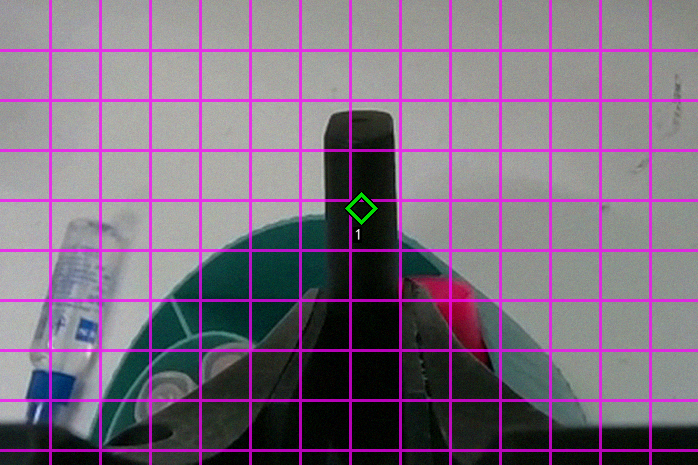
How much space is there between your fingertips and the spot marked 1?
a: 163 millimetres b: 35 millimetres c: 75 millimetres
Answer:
b
